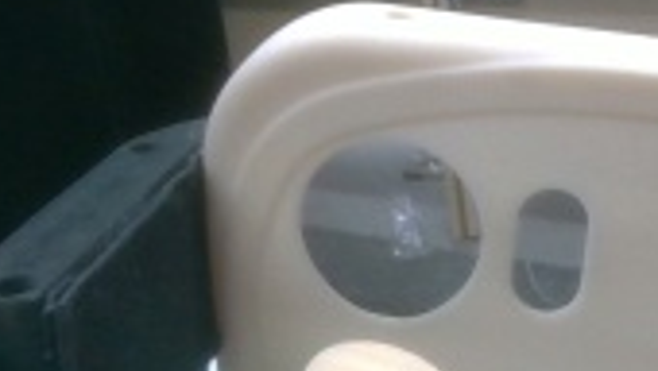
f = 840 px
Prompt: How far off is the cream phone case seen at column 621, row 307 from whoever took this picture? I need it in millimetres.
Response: About 80 millimetres from the camera.

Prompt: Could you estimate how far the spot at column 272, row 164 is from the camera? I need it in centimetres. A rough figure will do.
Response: Maybe 9 centimetres.

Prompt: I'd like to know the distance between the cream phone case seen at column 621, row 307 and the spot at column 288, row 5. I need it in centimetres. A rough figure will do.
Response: Roughly 198 centimetres.

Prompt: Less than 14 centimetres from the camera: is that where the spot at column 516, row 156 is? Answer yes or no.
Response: Yes

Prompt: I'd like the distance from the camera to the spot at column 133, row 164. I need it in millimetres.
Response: I'd say 91 millimetres.

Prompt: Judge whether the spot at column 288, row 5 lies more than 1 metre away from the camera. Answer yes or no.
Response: Yes

